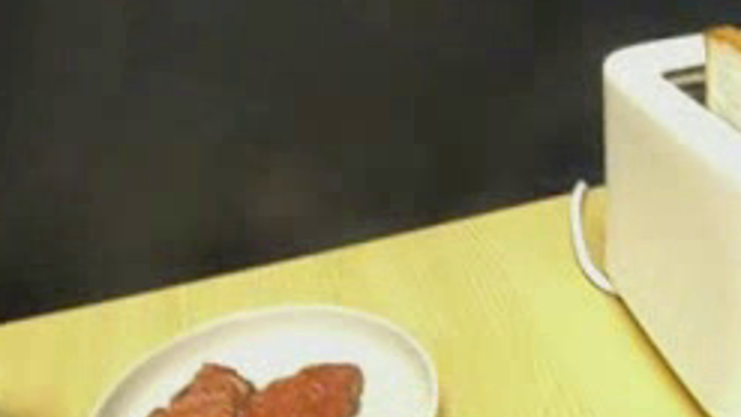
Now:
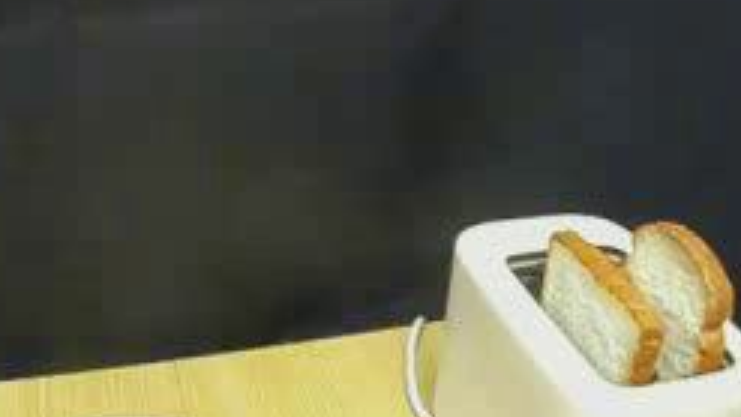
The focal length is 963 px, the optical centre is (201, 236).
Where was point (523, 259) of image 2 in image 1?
[681, 73]
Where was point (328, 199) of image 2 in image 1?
[458, 66]
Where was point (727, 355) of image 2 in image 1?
out of view
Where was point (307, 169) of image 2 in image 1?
[439, 36]
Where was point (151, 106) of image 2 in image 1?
out of view
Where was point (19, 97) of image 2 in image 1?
out of view
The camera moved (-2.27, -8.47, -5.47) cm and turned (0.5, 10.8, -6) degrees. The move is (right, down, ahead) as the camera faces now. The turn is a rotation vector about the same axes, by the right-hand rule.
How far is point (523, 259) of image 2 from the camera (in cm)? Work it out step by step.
Match in image 1: (681, 73)
Lens distortion: too large to triangulate
Depth ~ 56.3 cm
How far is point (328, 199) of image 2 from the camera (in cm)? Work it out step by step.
Match in image 1: (458, 66)
Lens distortion: too large to triangulate
Depth ~ 75.1 cm
